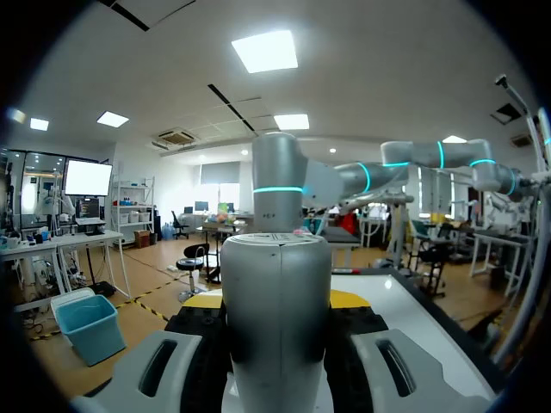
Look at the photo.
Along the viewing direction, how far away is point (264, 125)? 331.4 centimetres
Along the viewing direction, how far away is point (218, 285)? 211.8 centimetres
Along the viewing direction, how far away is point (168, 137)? 332.1 centimetres
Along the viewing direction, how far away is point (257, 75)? 175.3 centimetres
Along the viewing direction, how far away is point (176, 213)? 501.8 centimetres
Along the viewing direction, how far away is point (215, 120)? 293.1 centimetres
